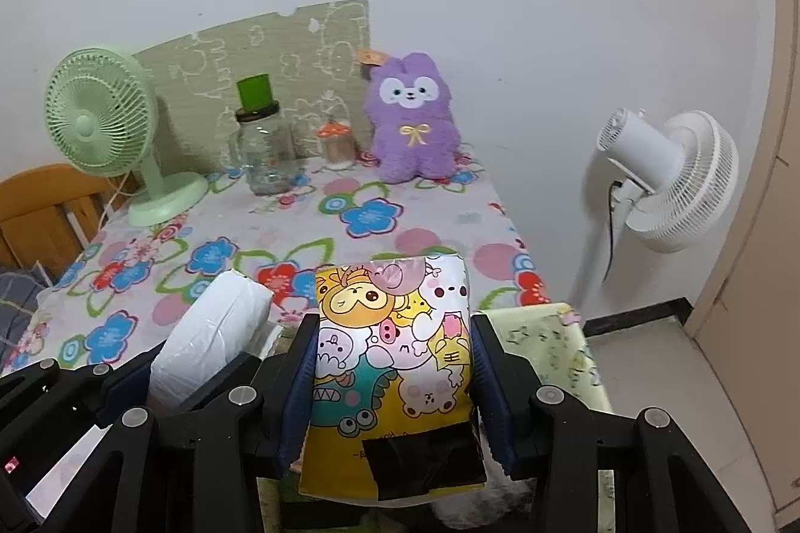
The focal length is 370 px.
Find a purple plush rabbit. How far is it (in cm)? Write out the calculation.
Pixel: (409, 99)
Opposite edges: (373, 125), (450, 111)
Apparent size = √((450 - 373)² + (125 - 111)²) = 78 px
Physical size ≈ 12.1 cm
Depth = focal length · physical size / apparent size = 370 · 12.1 / 78 = 57.4 cm
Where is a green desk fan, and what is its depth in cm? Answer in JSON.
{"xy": [98, 99], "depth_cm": 36.9}
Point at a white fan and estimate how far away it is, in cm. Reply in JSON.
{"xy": [684, 167], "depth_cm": 49.5}
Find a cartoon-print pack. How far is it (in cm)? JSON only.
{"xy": [392, 365], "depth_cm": 9.9}
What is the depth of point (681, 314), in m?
1.061
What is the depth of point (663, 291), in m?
1.015
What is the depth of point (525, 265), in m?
0.386
